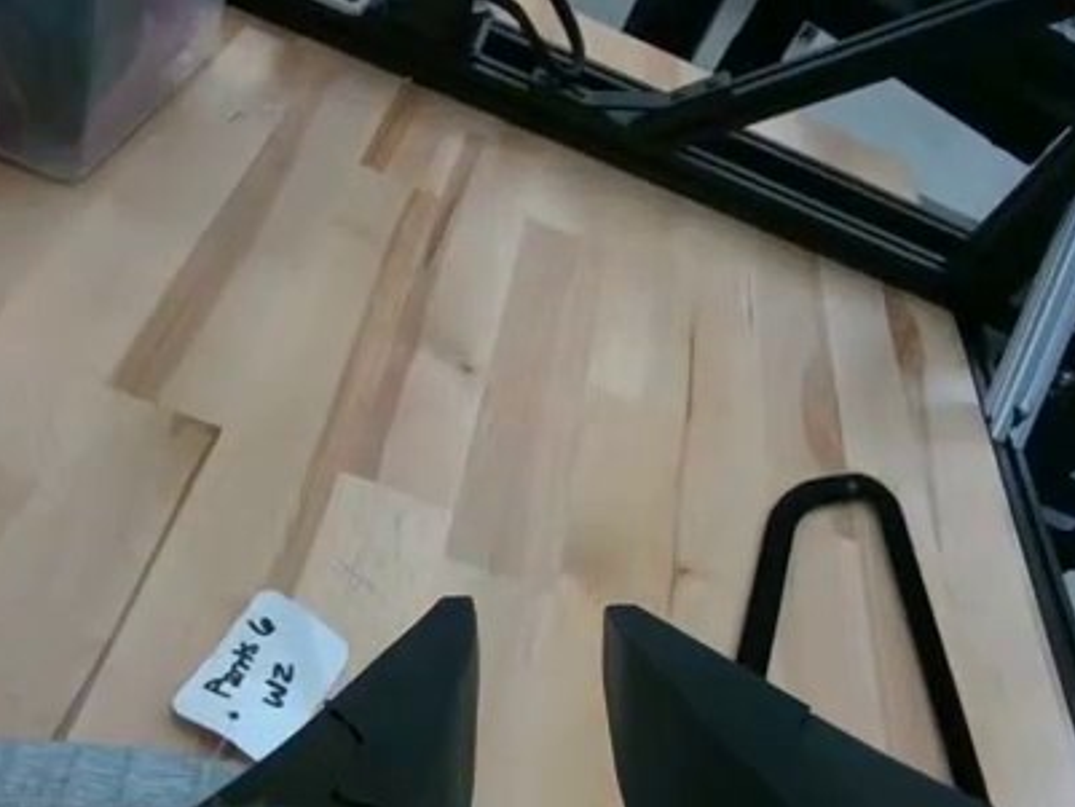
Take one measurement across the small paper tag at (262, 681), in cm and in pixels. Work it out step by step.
Actual span: about 4.8 cm
Opposite edges: (218, 736), (315, 618)
Apparent span = sqrt((315 - 218)^2 + (736 - 618)^2) = 153 px
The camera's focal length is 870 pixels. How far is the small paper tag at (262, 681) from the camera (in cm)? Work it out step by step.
Depth = focal length * actual span / apparent span = 870 * 4.8 / 153 = 27.3 cm
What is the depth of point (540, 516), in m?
0.343
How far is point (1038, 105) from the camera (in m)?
0.608
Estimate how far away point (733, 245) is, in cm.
51.9
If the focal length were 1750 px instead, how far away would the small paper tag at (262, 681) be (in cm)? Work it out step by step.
Depth = focal length * actual span / apparent span = 1750 * 4.8 / 153 = 54.9 cm
